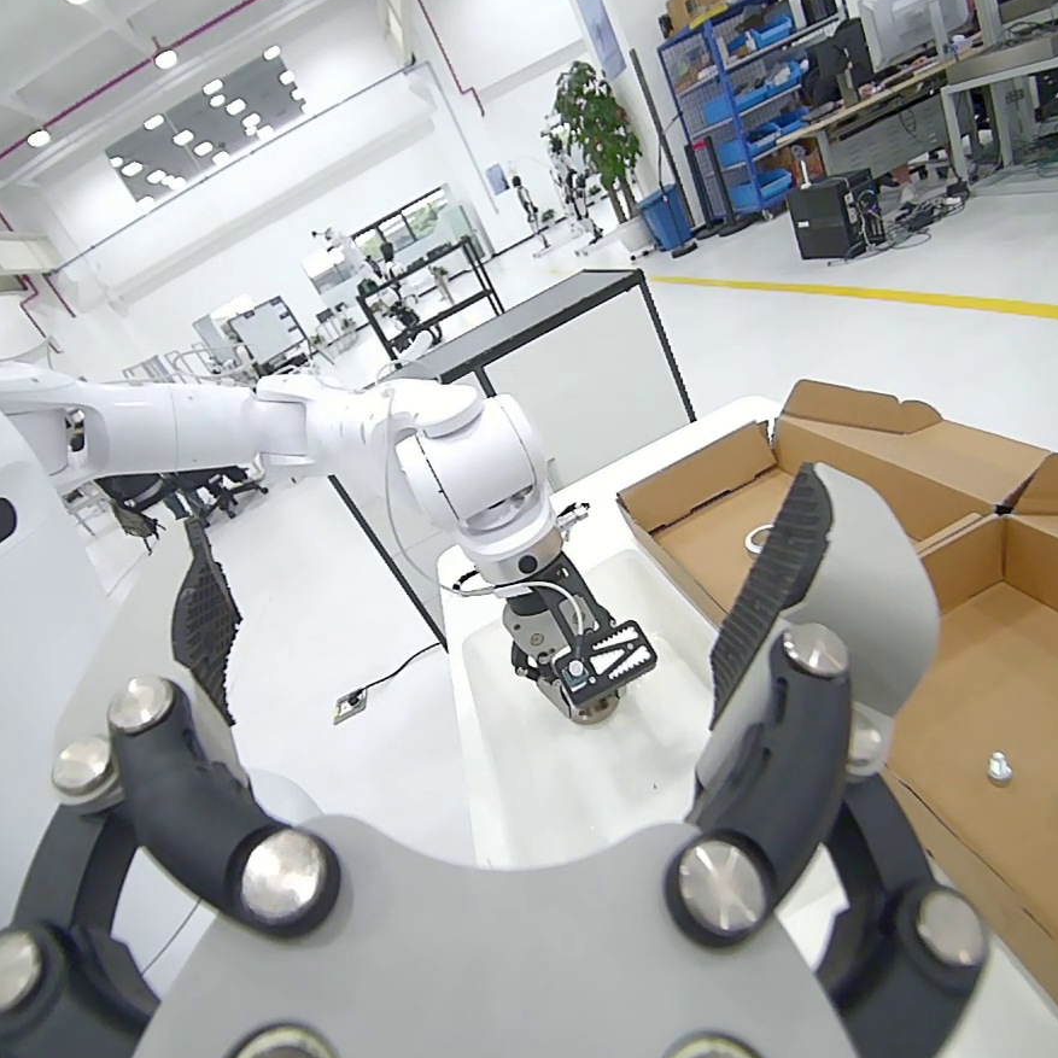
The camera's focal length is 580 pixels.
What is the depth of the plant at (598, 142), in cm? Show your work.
Real size ≈ 48.1 cm
Edges: (580, 154), (629, 123)
Size in the image = sqrt((629 - 580)^2 + (154 - 123)^2) = 58 px
Distance = focal length * real size / size in the image = 580 * 48.1 / 58 = 481.0 cm
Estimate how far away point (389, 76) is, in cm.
597.1
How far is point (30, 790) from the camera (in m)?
0.32
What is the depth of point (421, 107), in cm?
609.1
